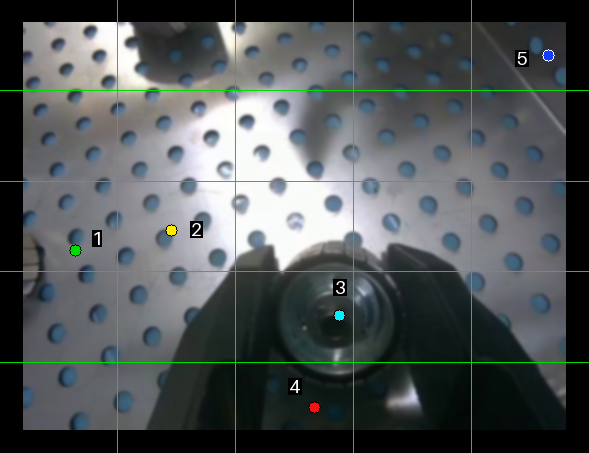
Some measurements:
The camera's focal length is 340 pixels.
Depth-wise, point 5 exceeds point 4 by 3.3 cm.
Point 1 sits 11.9 cm from the camera.
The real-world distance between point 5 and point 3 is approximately 12.8 cm.
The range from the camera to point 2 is 11.8 cm.
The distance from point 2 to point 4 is 7.4 cm.
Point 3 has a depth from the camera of 9.2 cm.
